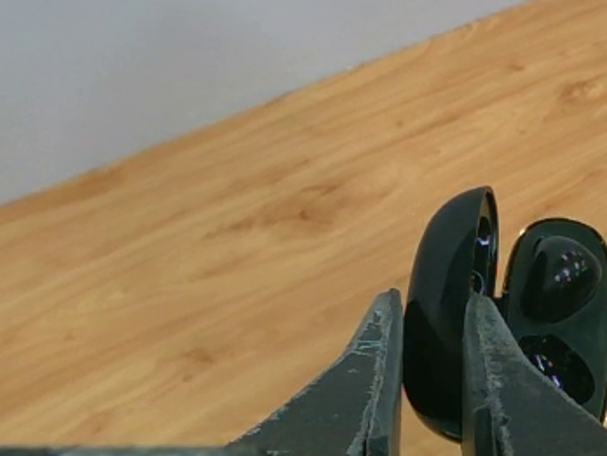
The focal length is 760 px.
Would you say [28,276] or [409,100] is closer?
[28,276]

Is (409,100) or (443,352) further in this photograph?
(409,100)

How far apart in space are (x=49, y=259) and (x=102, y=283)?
2.31 inches

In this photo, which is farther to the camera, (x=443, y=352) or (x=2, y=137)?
(x=2, y=137)

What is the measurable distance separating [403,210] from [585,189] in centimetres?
17.5

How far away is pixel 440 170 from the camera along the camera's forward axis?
72.3 centimetres

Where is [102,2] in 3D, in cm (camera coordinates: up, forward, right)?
(18.5, 65.5, -16.1)

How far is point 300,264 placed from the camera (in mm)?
682

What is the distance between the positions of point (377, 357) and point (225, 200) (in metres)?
0.635

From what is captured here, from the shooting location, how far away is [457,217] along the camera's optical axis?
0.149 m

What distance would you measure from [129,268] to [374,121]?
273 mm

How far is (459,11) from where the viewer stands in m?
0.822

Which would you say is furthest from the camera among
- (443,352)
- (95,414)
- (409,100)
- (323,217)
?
(409,100)

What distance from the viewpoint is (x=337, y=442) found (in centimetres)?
8.0

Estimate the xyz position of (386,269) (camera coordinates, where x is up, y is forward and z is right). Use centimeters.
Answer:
(-3.7, 66.7, 7.5)

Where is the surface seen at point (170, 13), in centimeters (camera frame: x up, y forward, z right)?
(18.7, 68.6, -11.2)

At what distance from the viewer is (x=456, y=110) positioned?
2.512 ft

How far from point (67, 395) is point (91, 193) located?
205 mm

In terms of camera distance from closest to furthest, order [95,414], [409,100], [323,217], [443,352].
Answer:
[443,352] < [95,414] < [323,217] < [409,100]

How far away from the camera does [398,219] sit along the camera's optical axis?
69.6cm

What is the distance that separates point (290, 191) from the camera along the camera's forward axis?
2.403 ft

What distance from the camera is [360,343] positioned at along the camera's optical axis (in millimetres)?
115

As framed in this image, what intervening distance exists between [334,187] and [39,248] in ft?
0.882
